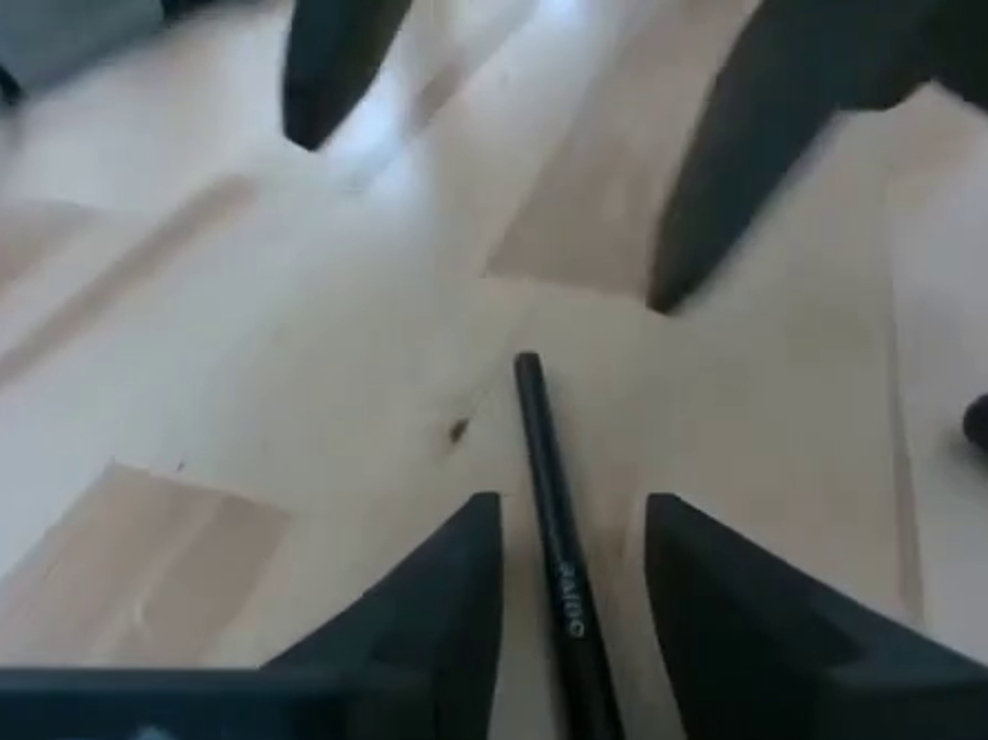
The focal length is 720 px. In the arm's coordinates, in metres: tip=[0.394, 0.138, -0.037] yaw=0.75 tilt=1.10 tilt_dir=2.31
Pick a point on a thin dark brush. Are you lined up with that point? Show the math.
Thin dark brush: at (551, 526)
Spot straight below the gripper: (575, 517)
Offset right in the picture ≈ -0.003 m
Offset up in the picture ≈ -0.002 m
Picture right, in the arm's axes = (cos(yaw), sin(yaw)) = (cos(0.75), sin(0.75)) = (0.732, 0.682)
Picture up, in the arm's axes = (-sin(yaw), cos(yaw)) = (-0.682, 0.732)
Move = offset right × picture right + offset up × picture up = -0.003 × (0.732, 0.682) + (-0.002) × (-0.682, 0.732) = (-0.001, -0.004) m
Target = tip + move = (0.394, 0.138) + (-0.001, -0.004) = (0.393, 0.134) m
Length of the move = √((-0.001)² + (-0.004)²) = 0.004 m
Lined up (within 0.02 m)? 0.004 < 0.02, so yes
